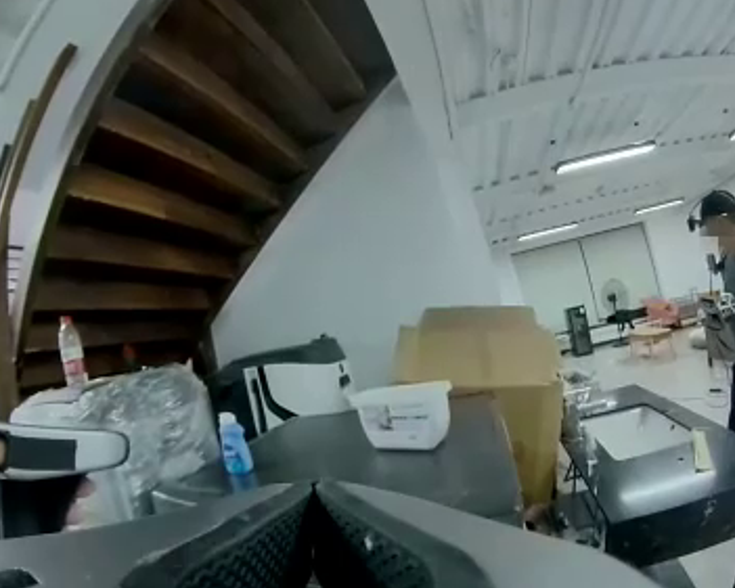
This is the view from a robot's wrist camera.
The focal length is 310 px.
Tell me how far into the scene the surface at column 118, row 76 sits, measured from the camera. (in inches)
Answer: 27.9 in
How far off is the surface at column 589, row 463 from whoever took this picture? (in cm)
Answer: 77.8 cm
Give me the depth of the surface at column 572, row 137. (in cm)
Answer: 305.0 cm
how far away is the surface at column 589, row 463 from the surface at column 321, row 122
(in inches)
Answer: 75.1 in
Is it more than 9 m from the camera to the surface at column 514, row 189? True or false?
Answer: false
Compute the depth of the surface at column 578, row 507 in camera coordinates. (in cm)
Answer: 111.3 cm
